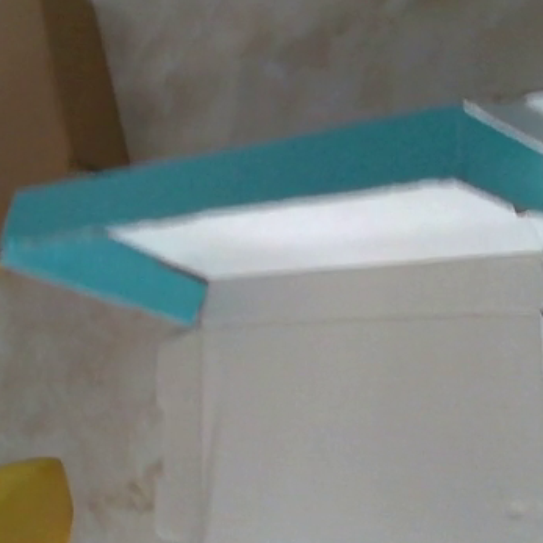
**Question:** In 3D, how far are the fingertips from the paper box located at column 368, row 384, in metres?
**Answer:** 0.219 m

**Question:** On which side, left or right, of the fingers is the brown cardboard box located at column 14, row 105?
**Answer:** Left

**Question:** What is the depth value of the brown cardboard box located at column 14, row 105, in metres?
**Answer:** 0.394 m

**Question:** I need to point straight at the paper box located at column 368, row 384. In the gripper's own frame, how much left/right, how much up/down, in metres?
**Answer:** 0.030 m to the right, then 0.119 m down

